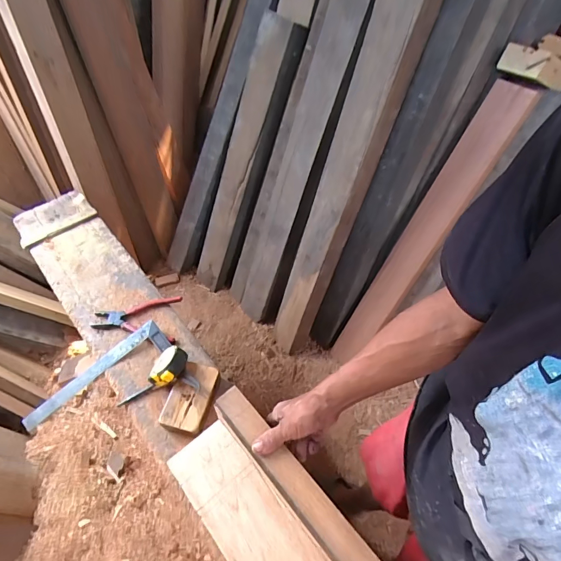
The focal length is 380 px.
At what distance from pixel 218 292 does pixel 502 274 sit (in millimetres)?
1285

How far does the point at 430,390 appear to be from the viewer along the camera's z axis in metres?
0.578

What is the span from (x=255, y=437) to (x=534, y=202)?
47.2cm

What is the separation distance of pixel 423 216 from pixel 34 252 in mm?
1043

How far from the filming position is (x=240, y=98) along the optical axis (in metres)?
1.211

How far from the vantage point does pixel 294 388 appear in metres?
1.291

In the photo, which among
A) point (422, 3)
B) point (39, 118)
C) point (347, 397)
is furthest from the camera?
point (39, 118)

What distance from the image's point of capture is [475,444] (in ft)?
1.164

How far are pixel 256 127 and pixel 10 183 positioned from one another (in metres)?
0.939

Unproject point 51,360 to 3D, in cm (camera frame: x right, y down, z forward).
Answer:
(-76.1, 26.5, 126.3)

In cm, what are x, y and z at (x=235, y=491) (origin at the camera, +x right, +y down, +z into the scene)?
(-6.8, 32.1, 57.7)

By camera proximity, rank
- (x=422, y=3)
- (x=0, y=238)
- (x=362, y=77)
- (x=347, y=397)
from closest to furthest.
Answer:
(x=347, y=397) < (x=422, y=3) < (x=362, y=77) < (x=0, y=238)

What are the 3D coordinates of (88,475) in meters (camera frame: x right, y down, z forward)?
(-0.461, 0.468, 0.909)

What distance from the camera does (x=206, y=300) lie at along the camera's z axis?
4.918 feet

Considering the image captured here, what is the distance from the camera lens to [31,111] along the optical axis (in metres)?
1.038

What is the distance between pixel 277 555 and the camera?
532 millimetres

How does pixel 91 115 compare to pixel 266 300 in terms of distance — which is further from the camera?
pixel 266 300

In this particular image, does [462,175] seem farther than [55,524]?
Yes

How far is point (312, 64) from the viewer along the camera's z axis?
1.058 m

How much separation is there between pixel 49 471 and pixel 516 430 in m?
1.069

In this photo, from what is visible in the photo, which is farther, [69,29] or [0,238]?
[0,238]

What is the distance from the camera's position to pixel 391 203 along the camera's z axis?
1.123m

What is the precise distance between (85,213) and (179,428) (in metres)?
0.631
